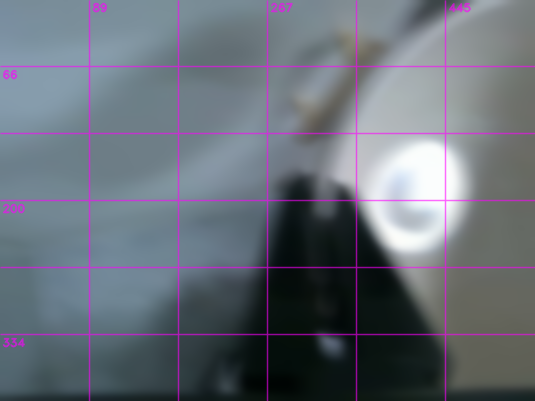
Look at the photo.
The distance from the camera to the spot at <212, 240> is 827 mm.
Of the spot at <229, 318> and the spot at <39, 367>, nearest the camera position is the spot at <39, 367>.
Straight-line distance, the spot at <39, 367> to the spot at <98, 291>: 157 mm.
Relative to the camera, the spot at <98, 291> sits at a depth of 748 mm.
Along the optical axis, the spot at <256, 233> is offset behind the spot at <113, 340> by 116 mm.
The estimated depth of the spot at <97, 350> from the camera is 734 mm.
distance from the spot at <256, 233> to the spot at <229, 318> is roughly 199 mm
